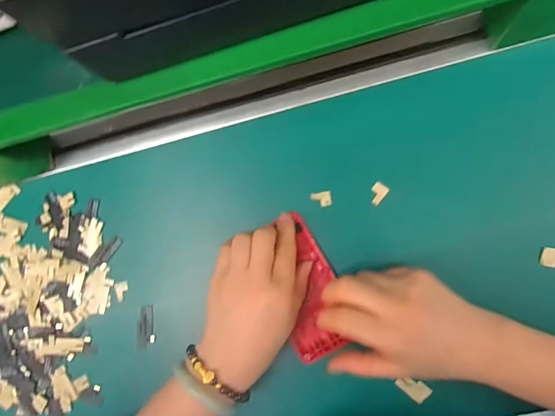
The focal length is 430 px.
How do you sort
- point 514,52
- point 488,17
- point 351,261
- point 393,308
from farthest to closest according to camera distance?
point 351,261
point 514,52
point 488,17
point 393,308

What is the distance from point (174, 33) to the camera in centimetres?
30.7

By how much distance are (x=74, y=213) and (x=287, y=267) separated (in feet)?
0.734

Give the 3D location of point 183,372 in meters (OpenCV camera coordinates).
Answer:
(-0.073, 0.129, 0.333)

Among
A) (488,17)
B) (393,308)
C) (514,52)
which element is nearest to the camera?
(393,308)

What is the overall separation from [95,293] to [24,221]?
0.349ft

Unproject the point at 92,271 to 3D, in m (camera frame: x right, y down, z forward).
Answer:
(-0.180, 0.062, 0.415)

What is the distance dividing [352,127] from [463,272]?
7.74 inches

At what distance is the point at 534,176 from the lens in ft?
1.386

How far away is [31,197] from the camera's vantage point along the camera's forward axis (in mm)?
429

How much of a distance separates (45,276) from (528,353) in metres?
0.424

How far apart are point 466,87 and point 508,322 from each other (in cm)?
23.9

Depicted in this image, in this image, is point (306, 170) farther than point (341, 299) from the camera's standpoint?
Yes

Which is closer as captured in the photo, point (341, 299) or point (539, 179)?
point (341, 299)

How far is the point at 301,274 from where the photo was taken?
1.185 ft

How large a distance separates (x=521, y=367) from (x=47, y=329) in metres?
0.413

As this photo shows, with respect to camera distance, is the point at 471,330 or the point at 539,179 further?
the point at 539,179

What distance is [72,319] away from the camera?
0.416m

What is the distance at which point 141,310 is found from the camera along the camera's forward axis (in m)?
0.407

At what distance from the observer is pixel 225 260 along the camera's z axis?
13.72 inches

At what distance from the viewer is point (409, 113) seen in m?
0.449

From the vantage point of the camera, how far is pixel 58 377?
1.357 ft

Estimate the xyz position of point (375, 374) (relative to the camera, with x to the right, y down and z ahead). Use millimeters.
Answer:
(73, 124, 318)
